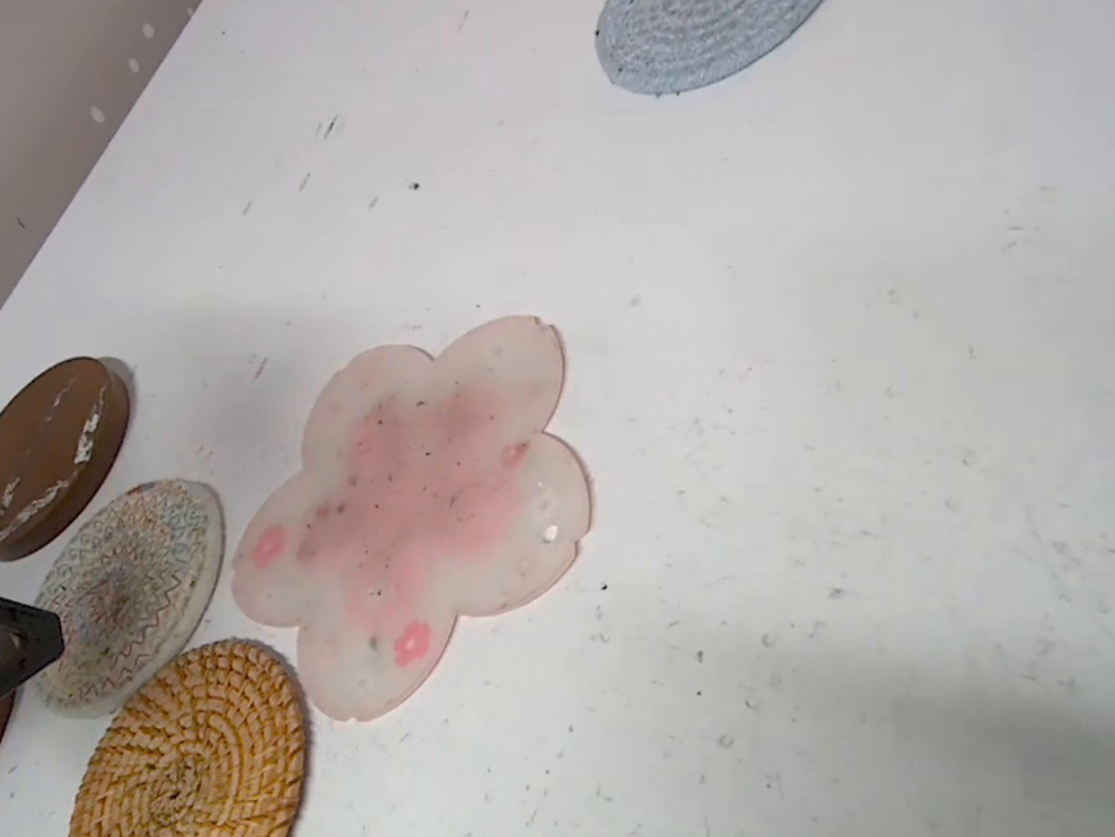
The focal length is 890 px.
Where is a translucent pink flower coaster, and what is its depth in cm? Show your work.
Location: (424, 523)
Edge pixels: (260, 621), (561, 388)
Apparent size = √((561 - 260)² + (621 - 388)²) = 381 px
Physical size ≈ 14.2 cm
Distance from the camera = focal length × physical size / apparent size = 890 × 14.2 / 381 = 33.2 cm
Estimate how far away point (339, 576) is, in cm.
33.0
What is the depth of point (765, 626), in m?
0.25
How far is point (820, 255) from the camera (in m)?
0.30
